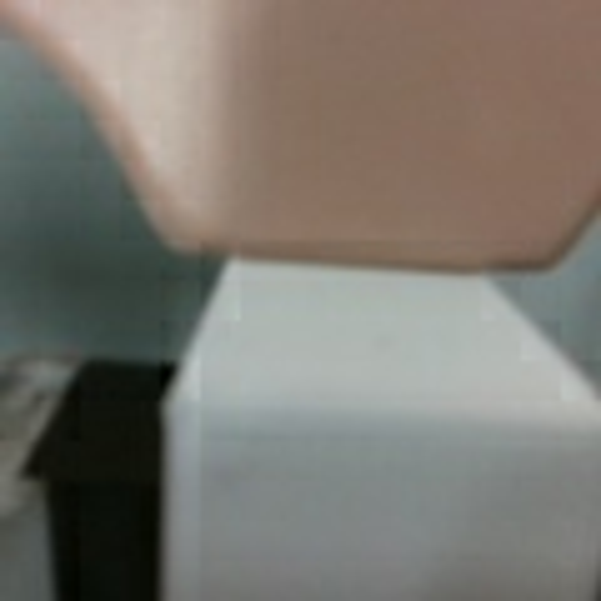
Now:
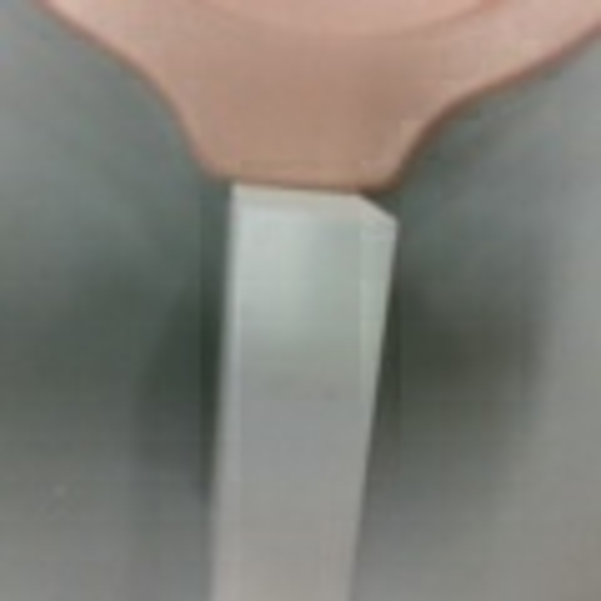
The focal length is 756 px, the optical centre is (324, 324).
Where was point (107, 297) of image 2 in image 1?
[53, 279]
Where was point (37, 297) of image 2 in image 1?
out of view
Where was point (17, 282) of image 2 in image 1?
out of view
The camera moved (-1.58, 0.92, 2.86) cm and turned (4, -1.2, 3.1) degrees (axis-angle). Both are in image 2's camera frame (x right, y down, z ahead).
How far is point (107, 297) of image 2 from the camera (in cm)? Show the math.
In image 1: (53, 279)
Lens distortion: small
Without the rotation = (53, 279) rotated by (-4, 1.2, -3.1) degrees = (70, 346)
Disparity in y = 346 - 297 = 49 px
Pixels from centre = 346 - 324 = 22 px
Depth = (focal length * move down - pixels from centre * move ahead) / disparity = (756 * 0.92 - 22 * 2.86) / 49 = (695.52 - 62.92) / 49 = 632.6 / 49 = 12.9 cm
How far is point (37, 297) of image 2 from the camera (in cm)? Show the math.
In image 1: out of view, so can't triangulate
Estimated depth ≈ 13.1 cm
